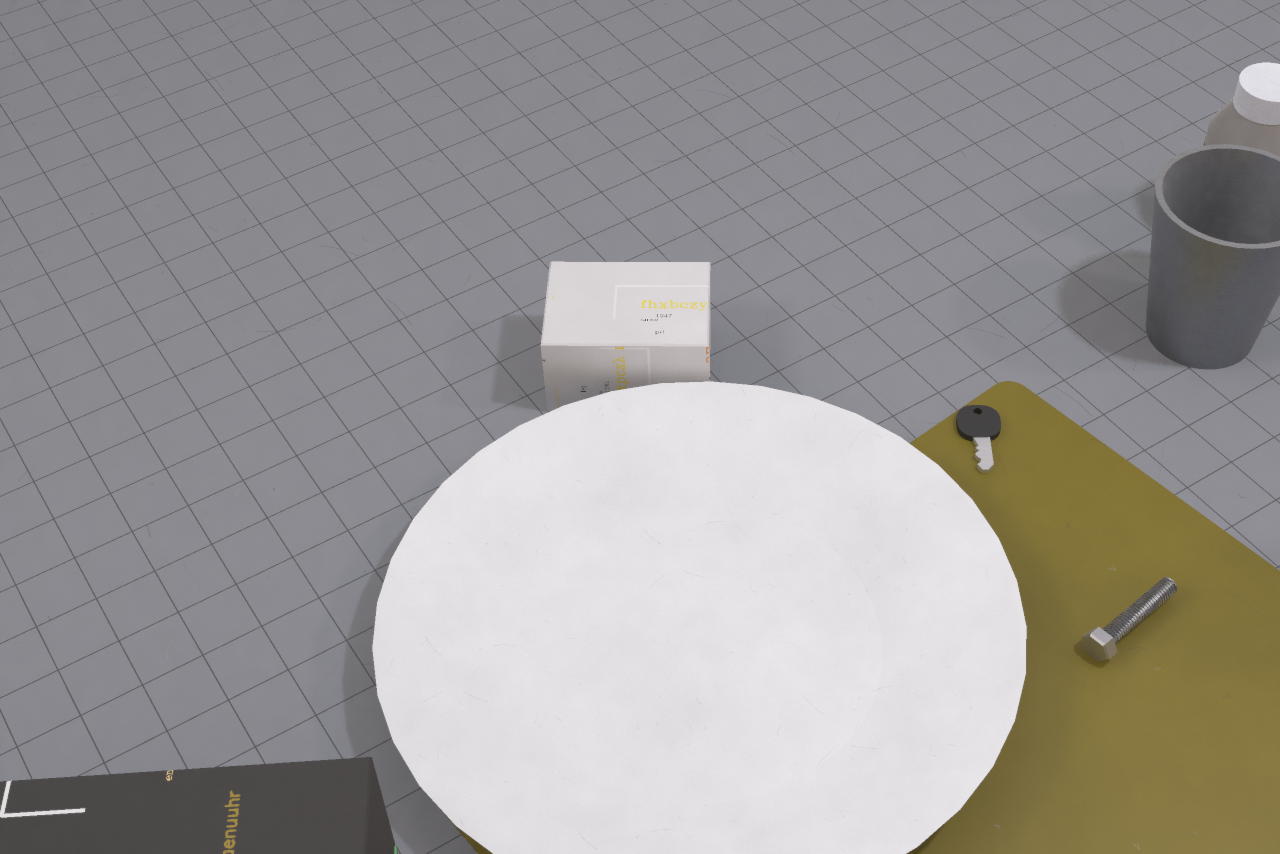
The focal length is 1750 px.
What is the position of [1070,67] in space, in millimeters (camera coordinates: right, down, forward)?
(239, -199, 972)

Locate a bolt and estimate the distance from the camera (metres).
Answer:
[1126, 621], 0.704 metres

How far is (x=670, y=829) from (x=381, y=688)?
125 mm

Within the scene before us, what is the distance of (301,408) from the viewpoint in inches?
32.01

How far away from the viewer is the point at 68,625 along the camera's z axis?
2.402 feet

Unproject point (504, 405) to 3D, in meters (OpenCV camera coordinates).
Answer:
(-0.063, -0.010, 0.810)

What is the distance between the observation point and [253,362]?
835 mm

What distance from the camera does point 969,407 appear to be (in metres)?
0.794

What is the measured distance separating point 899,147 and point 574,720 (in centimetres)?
39.3

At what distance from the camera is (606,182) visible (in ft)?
3.009

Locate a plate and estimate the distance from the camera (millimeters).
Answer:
(699, 632), 714 millimeters

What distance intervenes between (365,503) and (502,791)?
0.171 meters

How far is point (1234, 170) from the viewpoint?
0.795 metres

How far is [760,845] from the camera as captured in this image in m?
0.638

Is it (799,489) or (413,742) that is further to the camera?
(799,489)

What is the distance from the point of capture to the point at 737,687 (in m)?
0.695

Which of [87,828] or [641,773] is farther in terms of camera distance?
[641,773]

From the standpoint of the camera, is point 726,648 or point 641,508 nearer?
point 726,648

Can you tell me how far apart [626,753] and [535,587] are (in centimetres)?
9.0
